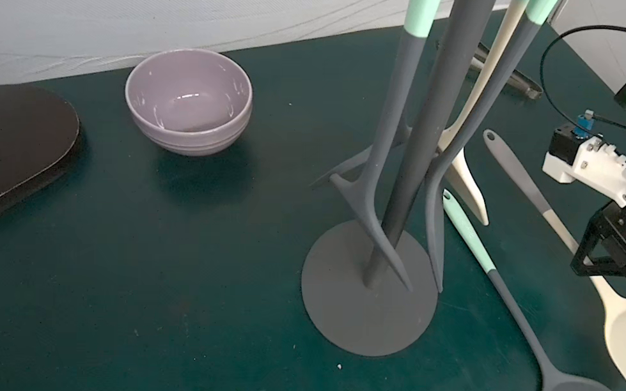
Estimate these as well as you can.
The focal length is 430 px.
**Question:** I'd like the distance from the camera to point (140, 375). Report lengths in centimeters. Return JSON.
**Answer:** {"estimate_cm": 38.3}

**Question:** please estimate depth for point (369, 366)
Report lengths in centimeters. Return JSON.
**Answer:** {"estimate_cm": 38.8}

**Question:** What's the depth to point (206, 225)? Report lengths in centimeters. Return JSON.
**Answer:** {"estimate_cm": 46.1}

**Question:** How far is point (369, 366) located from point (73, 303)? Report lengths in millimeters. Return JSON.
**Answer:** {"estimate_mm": 253}

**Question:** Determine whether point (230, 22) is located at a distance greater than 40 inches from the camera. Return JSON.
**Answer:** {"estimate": false}

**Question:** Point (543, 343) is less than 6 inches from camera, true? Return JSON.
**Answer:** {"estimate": false}

